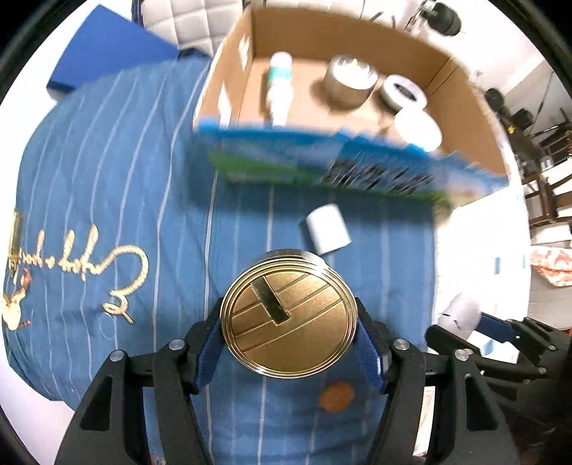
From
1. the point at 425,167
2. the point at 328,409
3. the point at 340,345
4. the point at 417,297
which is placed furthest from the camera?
the point at 417,297

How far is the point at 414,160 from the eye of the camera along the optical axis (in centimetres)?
14.2

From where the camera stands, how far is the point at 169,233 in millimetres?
220

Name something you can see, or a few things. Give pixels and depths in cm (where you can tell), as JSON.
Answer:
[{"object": "blue striped bedspread", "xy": [107, 161]}, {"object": "open cardboard box", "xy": [465, 107]}, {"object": "white bottle", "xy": [281, 86], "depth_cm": 22.3}, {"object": "round gold tin", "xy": [288, 315], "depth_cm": 9.4}, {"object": "small white cylinder", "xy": [327, 229], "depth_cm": 21.7}, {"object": "white jar", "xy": [417, 129], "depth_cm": 21.7}]

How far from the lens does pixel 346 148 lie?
0.142m

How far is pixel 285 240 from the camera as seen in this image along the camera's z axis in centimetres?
23.0

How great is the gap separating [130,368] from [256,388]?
0.637 feet

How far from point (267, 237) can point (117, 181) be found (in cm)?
21.9

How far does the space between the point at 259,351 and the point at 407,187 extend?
0.208 m

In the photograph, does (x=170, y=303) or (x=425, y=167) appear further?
(x=170, y=303)

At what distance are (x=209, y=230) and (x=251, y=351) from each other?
0.527 feet

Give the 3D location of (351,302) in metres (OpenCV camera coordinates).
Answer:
(0.028, 0.029, 0.094)

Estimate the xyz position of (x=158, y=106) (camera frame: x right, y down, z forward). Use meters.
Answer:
(-0.193, -0.195, 0.234)

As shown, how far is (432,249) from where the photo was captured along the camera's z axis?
24.1 centimetres

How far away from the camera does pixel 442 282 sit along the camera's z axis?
0.236 metres

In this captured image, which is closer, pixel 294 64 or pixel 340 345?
pixel 340 345

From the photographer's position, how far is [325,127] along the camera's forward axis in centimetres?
24.9

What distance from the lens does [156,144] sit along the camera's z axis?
0.228 meters
